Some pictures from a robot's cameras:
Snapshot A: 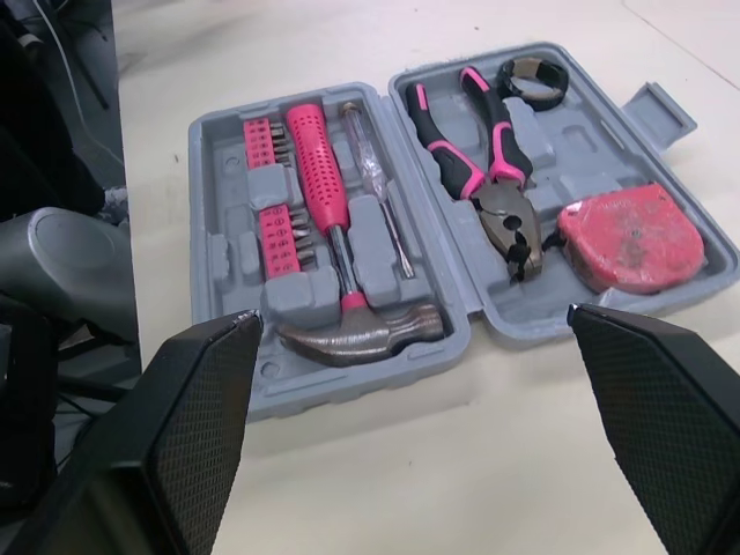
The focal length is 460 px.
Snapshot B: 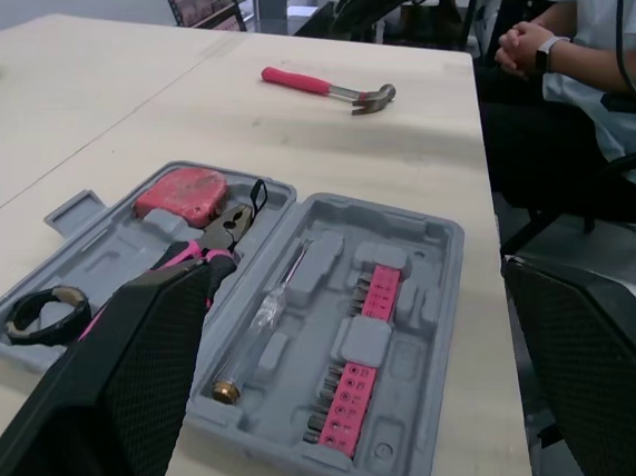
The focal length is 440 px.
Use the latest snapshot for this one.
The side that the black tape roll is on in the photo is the left.
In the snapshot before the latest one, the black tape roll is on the right.
